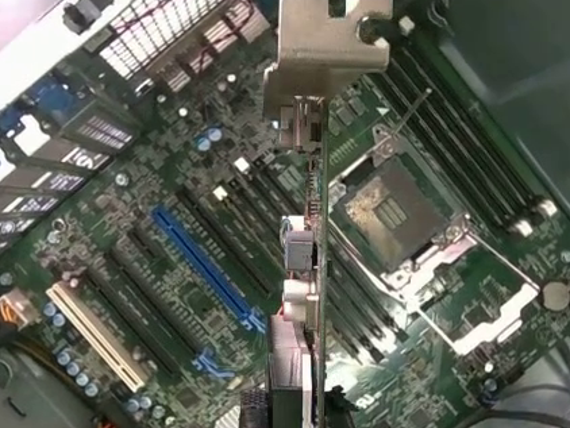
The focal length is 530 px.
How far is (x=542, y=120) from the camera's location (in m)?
0.314

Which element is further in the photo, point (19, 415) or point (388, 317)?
point (388, 317)

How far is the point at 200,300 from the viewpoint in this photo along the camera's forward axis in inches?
13.58

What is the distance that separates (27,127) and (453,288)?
10.66 inches

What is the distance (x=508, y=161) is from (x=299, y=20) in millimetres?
275

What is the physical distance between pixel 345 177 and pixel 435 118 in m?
0.069

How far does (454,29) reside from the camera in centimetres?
32.8

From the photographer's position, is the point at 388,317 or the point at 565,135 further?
the point at 388,317

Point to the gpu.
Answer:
(300, 319)

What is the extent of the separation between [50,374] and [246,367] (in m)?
0.127

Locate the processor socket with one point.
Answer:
(400,216)

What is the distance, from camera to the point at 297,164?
0.348m

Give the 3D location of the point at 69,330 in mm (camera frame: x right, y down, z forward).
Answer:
(-139, 75, 335)

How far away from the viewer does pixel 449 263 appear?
0.343 m

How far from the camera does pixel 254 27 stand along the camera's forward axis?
31.6 centimetres

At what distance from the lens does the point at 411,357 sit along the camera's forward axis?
0.354m

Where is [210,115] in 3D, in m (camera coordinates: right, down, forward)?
(-0.048, -0.063, 0.343)

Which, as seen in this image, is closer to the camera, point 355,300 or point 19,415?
point 19,415

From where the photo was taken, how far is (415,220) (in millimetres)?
351
